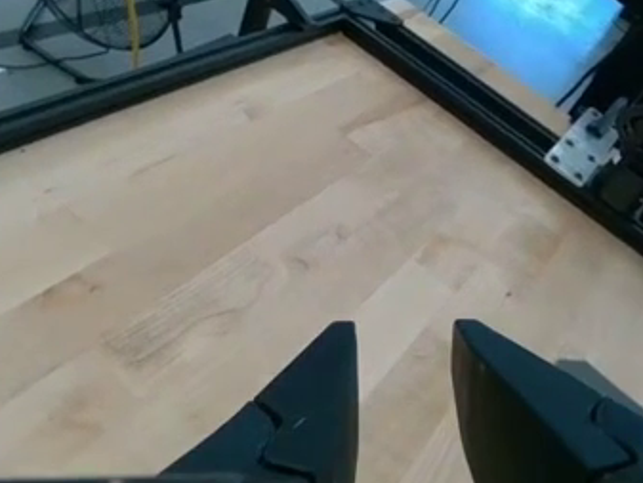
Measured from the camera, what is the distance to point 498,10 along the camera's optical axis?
3.215 metres

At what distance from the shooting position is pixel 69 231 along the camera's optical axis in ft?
1.361

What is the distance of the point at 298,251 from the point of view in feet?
1.556

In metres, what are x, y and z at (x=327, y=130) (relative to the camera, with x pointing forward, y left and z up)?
(0.588, -0.006, 0.105)

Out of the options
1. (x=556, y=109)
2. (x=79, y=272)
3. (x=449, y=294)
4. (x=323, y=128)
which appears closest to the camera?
(x=79, y=272)

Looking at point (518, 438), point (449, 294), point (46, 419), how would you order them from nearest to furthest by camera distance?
point (518, 438)
point (46, 419)
point (449, 294)

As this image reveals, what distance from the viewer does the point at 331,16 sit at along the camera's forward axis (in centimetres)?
71.2

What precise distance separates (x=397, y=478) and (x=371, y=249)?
0.186m

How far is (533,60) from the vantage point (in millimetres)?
2948

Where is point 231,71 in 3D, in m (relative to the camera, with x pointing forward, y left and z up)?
(0.599, 0.086, 0.164)

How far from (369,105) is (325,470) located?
60.2 cm

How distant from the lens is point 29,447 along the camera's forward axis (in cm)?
32.0

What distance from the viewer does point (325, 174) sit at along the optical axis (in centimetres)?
54.5

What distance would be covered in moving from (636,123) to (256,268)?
42.4 cm

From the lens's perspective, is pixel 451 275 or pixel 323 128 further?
pixel 323 128

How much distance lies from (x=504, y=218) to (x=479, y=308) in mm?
129

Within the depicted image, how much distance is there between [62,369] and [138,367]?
41mm

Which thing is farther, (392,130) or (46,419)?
(392,130)

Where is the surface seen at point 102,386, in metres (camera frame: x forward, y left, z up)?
(0.354, 0.124, -0.082)

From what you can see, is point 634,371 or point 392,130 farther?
point 392,130

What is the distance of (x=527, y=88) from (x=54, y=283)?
62.9 centimetres

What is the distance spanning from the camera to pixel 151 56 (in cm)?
180.6

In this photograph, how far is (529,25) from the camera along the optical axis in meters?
3.210
